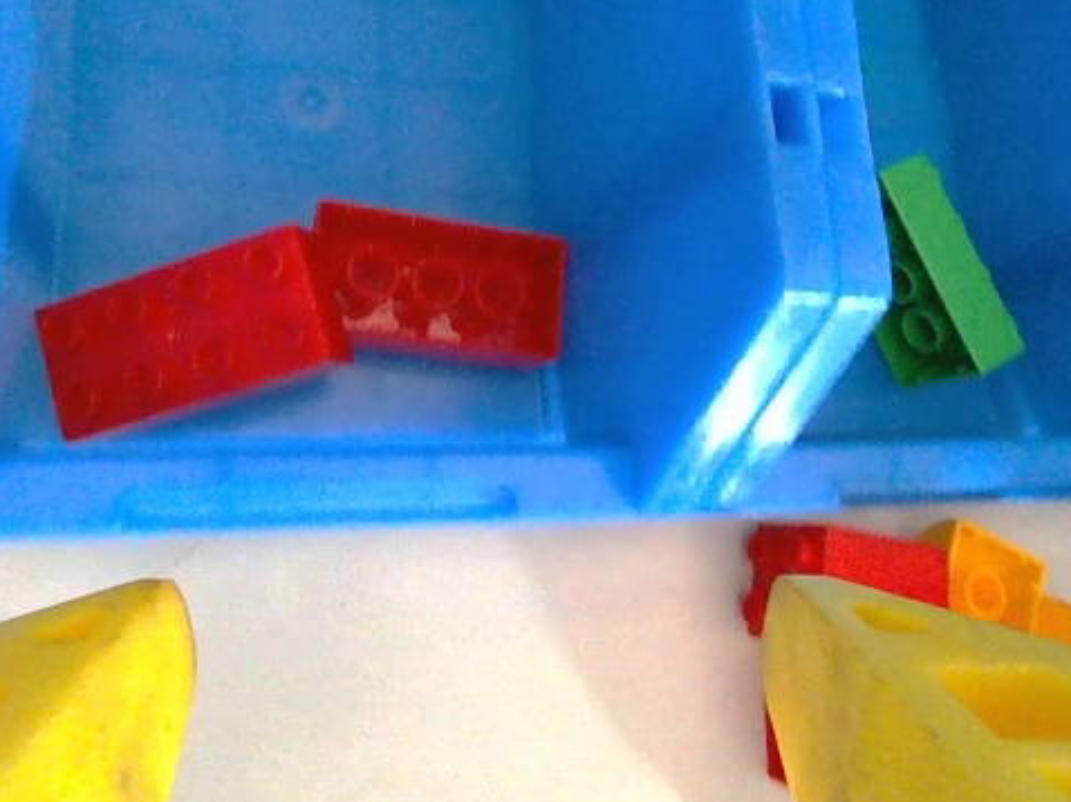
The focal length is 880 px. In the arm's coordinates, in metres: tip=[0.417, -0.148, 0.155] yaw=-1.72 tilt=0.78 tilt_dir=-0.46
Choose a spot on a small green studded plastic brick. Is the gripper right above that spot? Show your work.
Small green studded plastic brick: pixel (946, 325)
Where the gripper would land: (324, 585)
Error right in the picture ≈ 0.170 m
Error up in the picture ≈ 0.066 m
Picture right, in the arm's axes = (cos(yaw), sin(yaw)) = (cos(-1.72), sin(-1.72)) = (-0.149, -0.989)
Picture up, in the arm's axes = (-sin(yaw), cos(yaw)) = (0.989, -0.149)
Move = error right × picture right + error up × picture up = 0.170 × (-0.149, -0.989) + 0.066 × (0.989, -0.149) = (0.040, -0.178) m
Goal = tip + move = (0.417, -0.148) + (0.040, -0.178) = (0.457, -0.326) m
Length of the move = √(0.040² + (-0.178)²) = 0.182 m
Lined up (within 0.02 m)? 0.182 ≥ 0.02, so no
